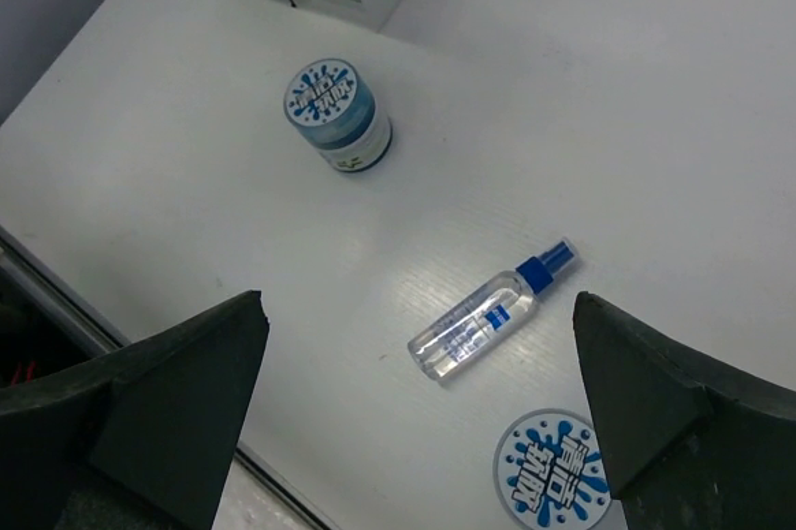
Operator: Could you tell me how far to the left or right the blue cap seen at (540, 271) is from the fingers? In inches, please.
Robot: The lateral offset of the blue cap seen at (540, 271) from the gripper fingertips is 2.8 inches right.
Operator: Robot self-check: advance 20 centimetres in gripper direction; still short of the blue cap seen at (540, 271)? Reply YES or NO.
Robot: NO
